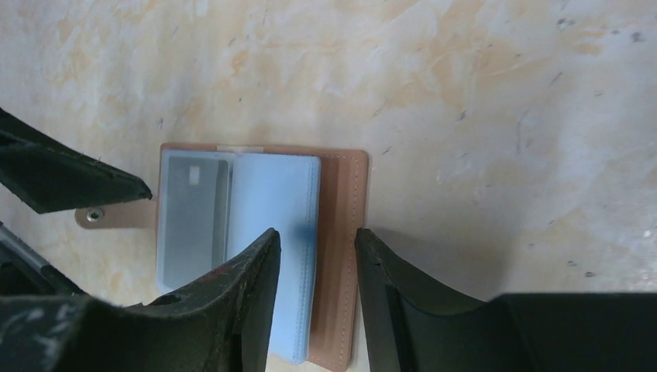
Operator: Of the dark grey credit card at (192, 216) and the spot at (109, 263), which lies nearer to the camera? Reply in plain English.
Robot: Going with the dark grey credit card at (192, 216).
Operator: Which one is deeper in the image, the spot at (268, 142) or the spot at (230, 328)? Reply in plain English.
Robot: I'd go with the spot at (268, 142).
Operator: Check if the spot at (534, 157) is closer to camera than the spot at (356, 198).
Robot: yes
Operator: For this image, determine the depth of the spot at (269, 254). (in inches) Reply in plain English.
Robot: 4.6 in or so.
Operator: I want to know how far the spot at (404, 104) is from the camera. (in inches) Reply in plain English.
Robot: Roughly 5.6 in from the viewpoint.
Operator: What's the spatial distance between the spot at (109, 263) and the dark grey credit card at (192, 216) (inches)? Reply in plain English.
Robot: roughly 5.5 in
